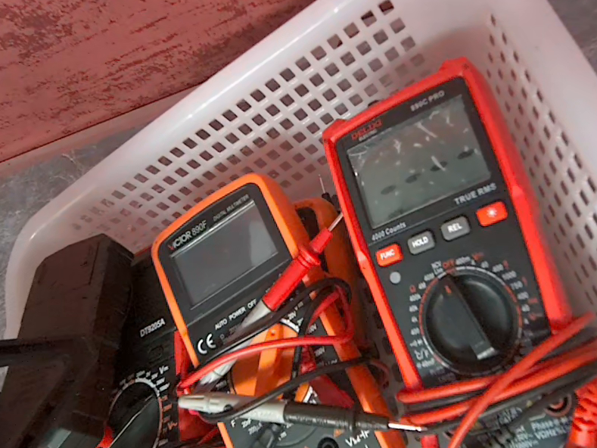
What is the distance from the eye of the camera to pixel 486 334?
8.02 inches

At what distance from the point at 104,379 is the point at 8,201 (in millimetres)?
358

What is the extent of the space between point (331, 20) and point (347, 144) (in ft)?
0.212

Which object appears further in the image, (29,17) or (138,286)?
(29,17)

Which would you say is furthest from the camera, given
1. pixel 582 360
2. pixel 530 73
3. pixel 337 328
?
pixel 337 328

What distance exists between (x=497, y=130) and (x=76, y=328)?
24.1cm

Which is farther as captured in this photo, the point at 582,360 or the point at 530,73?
the point at 530,73

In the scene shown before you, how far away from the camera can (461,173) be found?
0.216 metres

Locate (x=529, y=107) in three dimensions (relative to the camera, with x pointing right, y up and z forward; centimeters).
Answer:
(10.5, 4.9, 22.6)

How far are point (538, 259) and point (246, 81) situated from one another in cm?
17.1

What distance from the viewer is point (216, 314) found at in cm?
26.8

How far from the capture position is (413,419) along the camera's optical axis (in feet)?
0.684

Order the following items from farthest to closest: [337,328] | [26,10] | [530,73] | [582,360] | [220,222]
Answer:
[26,10] → [220,222] → [337,328] → [530,73] → [582,360]

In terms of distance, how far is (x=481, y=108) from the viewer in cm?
21.2

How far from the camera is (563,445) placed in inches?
7.37

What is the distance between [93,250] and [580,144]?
0.266 metres

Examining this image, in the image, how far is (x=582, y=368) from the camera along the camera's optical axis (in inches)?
7.16

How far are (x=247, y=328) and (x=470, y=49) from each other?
0.582 ft

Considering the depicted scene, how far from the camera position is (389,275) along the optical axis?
22.6 cm

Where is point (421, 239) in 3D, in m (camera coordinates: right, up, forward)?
(0.054, -0.006, 0.219)

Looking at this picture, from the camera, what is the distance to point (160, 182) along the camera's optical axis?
13.03 inches

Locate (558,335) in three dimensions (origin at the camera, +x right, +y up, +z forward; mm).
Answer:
(96, -38, 186)

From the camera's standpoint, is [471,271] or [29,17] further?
[29,17]
